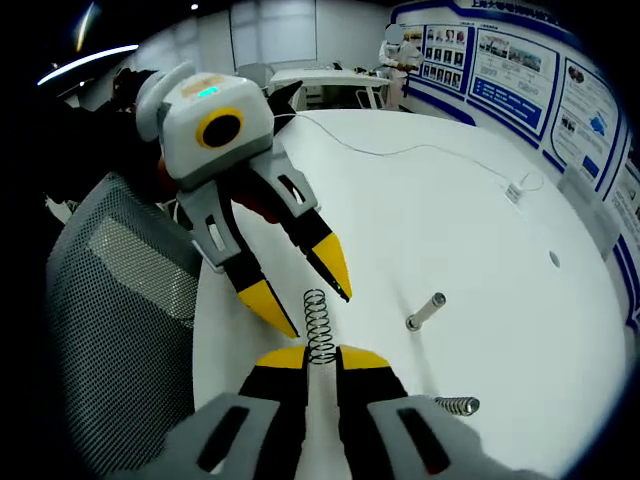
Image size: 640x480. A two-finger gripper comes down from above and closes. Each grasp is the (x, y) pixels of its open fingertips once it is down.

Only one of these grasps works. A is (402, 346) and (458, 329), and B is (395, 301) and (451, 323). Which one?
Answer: B

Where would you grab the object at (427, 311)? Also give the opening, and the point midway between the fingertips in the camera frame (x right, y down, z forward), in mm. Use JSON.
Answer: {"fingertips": [[406, 313], [440, 310]], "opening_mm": 34, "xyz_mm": [87, 56, 163]}

